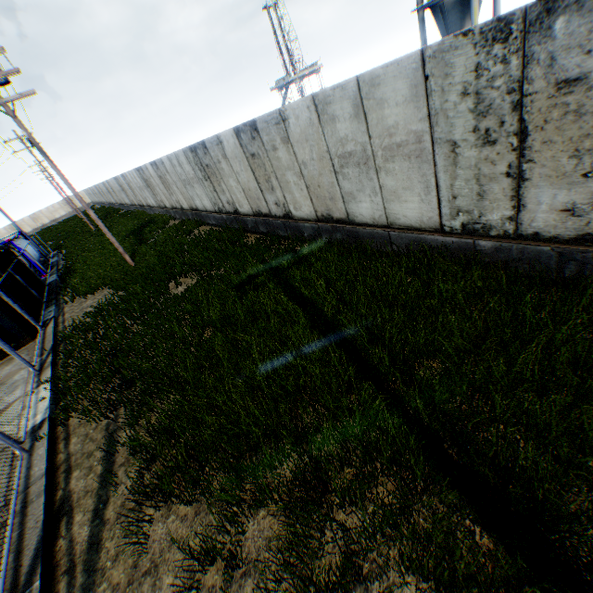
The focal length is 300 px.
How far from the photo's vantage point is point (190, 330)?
730 cm

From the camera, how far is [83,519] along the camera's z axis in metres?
4.68

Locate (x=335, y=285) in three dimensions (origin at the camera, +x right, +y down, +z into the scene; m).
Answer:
(0.87, -0.23, 6.54)

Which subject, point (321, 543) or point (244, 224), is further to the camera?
point (244, 224)

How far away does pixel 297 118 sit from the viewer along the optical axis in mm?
6699

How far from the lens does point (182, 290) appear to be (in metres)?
10.5

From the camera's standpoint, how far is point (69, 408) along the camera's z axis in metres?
7.18

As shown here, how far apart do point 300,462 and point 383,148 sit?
5.48 m

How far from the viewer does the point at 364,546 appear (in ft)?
10.2

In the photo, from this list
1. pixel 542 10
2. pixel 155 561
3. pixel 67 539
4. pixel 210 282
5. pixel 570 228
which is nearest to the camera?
pixel 542 10

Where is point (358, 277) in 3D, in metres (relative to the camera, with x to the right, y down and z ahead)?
(1.44, -0.44, 6.93)

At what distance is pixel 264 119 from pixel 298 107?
143 centimetres

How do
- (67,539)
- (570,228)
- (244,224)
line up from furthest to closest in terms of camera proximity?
(244,224) → (67,539) → (570,228)

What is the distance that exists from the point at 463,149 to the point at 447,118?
529 mm

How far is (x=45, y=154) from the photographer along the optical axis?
11.6 m

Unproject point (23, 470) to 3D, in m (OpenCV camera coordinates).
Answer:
(-5.37, 3.42, 5.83)

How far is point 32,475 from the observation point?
5613mm

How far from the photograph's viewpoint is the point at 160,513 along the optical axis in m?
4.29

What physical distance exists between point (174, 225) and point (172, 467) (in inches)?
619

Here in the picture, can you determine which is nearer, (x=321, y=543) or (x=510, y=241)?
(x=321, y=543)

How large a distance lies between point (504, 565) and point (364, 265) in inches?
227

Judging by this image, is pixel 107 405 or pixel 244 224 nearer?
pixel 107 405

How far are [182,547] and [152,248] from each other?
14.6 metres
